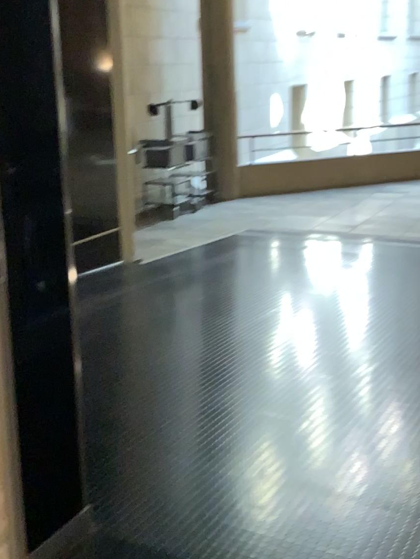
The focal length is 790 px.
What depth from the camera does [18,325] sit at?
2.25 metres

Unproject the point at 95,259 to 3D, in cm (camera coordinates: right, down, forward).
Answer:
(-37, -6, 252)

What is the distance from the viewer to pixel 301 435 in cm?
340

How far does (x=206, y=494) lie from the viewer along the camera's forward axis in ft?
9.56

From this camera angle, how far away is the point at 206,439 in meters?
3.32

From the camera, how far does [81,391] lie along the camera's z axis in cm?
264

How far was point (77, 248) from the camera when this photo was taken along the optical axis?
246 centimetres

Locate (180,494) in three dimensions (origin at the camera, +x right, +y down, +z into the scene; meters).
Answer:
(-0.11, 0.77, 2.92)

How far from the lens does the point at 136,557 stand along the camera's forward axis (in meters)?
2.54

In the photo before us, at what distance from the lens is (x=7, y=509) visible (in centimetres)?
233

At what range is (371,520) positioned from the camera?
2754 millimetres
